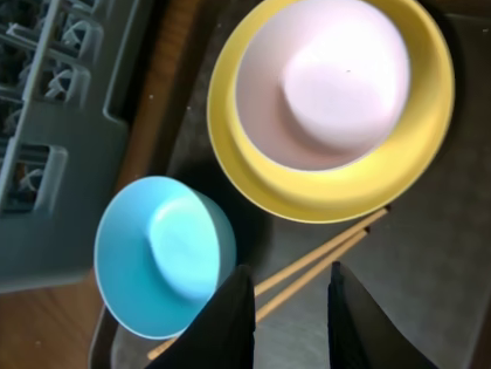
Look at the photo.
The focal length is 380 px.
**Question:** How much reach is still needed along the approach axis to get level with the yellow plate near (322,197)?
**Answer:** ~17.5 cm

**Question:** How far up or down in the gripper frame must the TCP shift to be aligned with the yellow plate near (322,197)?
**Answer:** 7.5 cm down

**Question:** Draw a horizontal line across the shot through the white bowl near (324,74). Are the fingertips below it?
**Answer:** yes

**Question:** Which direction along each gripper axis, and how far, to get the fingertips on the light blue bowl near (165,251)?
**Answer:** 10.5 cm left, 14.4 cm down, 19.8 cm forward

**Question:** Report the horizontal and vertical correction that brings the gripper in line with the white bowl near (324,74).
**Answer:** 3.1 cm right, 0.6 cm up

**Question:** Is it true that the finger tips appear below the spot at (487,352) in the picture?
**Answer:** no

